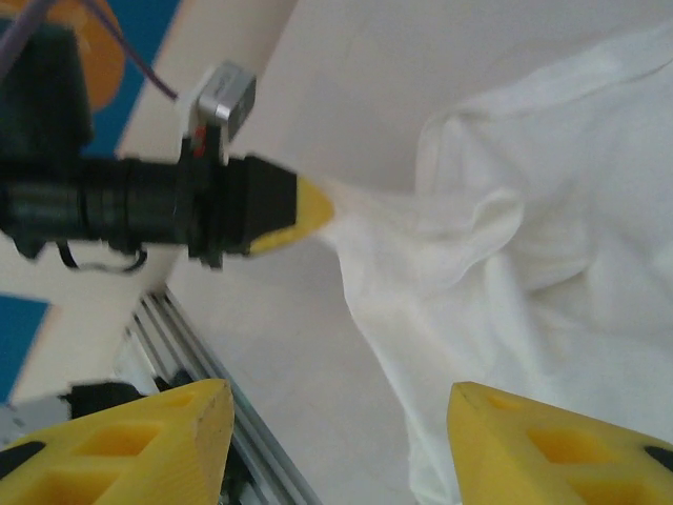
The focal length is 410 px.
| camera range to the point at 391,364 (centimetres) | 29 |
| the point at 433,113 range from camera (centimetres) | 37 |
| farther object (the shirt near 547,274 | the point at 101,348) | point at 101,348 |
